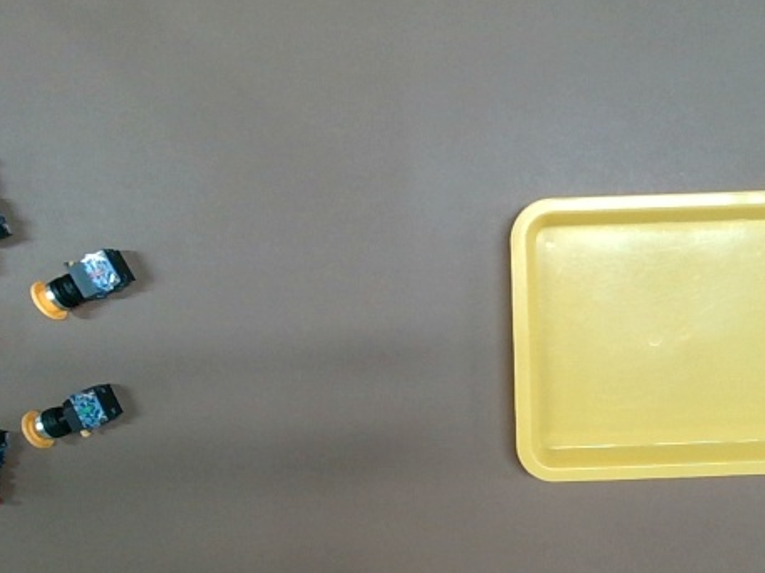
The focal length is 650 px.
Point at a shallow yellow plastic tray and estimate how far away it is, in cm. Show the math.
Position in the image: (695, 326)
Endpoints: (693, 193), (703, 474)
Size in the image = sqrt((703 - 693)^2 + (474 - 193)^2) = 281 px
True size ≈ 26.2 cm
Depth = focal length * true size / size in the image = 650 * 26.2 / 281 = 60.6 cm
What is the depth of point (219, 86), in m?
0.581
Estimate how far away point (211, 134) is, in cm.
58.9
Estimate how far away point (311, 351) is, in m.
0.625
